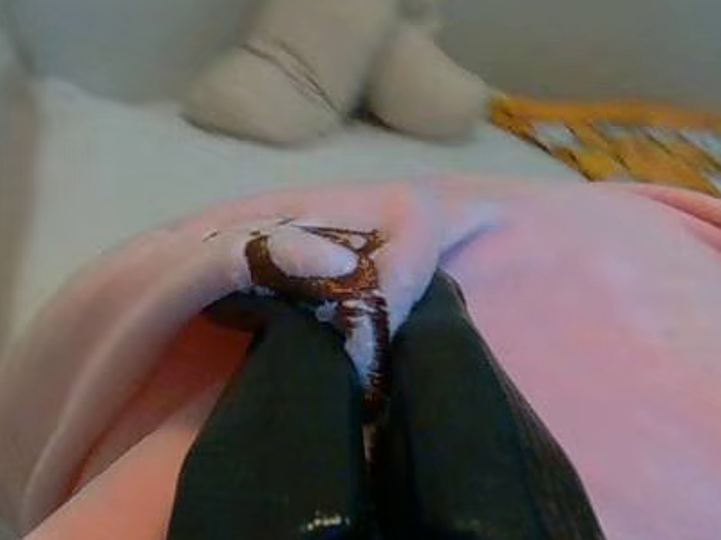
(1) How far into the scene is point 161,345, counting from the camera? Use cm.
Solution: Depth: 9.9 centimeters.
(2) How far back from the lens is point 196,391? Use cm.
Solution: 9.2 centimeters, roughly.
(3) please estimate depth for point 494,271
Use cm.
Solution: That's 12.1 centimeters.
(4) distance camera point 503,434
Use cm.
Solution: 6.7 centimeters from the camera.
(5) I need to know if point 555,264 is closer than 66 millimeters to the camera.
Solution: No
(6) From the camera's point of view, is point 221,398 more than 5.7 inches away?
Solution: No
